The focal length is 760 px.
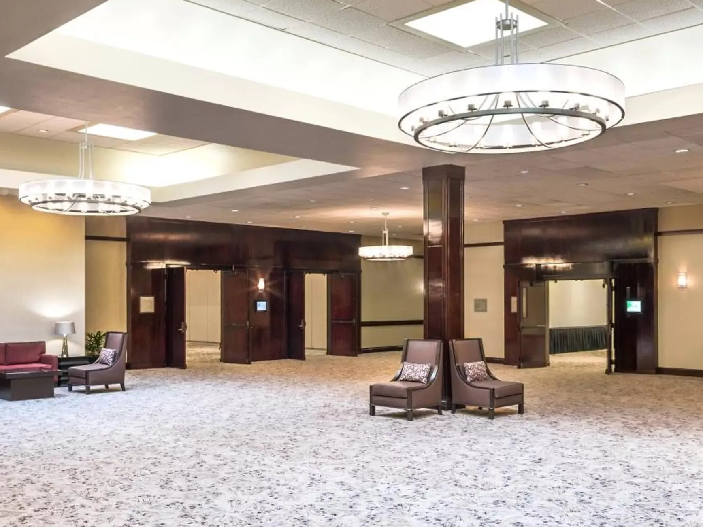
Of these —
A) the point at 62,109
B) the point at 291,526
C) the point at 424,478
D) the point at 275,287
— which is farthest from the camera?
the point at 275,287

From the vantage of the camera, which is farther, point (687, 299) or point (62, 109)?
point (687, 299)

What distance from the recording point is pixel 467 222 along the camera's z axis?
19059 mm

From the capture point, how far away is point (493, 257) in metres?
19.4

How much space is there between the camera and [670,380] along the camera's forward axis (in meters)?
14.6

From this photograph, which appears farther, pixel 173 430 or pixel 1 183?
pixel 1 183

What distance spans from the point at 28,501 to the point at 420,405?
5.26 m

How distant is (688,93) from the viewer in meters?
7.67

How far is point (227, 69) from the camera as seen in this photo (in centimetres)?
754

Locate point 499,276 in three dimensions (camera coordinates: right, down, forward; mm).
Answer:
(3769, 344, 19221)

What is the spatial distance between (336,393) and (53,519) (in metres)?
7.41

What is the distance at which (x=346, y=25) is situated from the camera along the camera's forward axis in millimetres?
7306

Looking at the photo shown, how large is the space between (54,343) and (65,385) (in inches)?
46.5

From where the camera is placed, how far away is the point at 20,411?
10.6 metres

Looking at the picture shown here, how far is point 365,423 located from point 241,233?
1026cm

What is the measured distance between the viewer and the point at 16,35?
5570mm

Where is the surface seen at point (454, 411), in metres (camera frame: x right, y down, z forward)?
(1.41, 2.03, 10.27)

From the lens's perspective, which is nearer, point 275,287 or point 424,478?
point 424,478

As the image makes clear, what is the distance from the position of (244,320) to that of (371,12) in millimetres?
12485

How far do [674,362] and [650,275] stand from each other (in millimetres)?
1902

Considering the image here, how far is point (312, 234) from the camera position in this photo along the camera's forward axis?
20475mm

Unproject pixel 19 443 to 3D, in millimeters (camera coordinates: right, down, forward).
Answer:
(-3625, 1974, 8239)

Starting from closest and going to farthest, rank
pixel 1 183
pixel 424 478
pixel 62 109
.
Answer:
pixel 424 478 < pixel 62 109 < pixel 1 183
